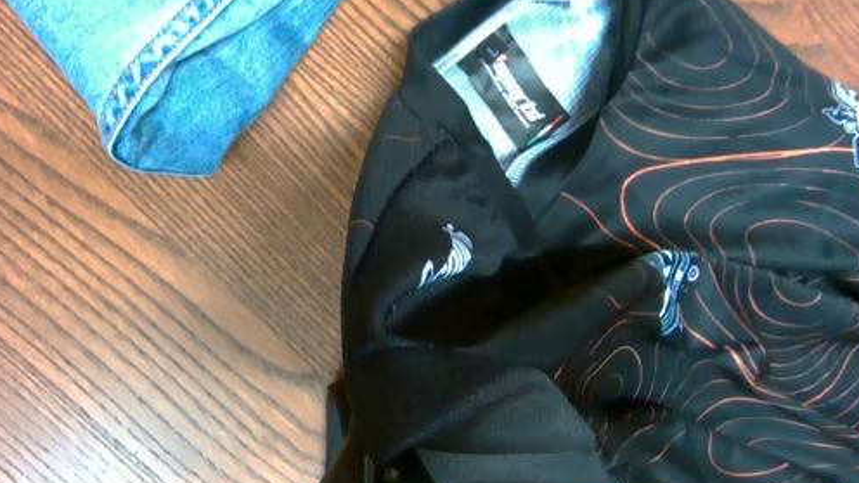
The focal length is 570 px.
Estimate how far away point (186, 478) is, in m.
0.250
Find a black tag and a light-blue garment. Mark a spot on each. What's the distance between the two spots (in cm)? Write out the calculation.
Black tag: pixel (527, 109), depth: about 25.8 cm
Light-blue garment: pixel (177, 30), depth: about 21.2 cm
Gap across the image: about 14.5 cm
Depth gap = 25.8 - 21.2 = 4.6 cm
Total distance = sqrt(gap across the image^2 + depth gap^2) = sqrt(14.5^2 + 4.6^2) = 15.2 cm
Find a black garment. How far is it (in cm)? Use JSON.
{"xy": [681, 281], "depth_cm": 25.7}
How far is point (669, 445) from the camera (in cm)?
25.7
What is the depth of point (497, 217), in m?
0.252
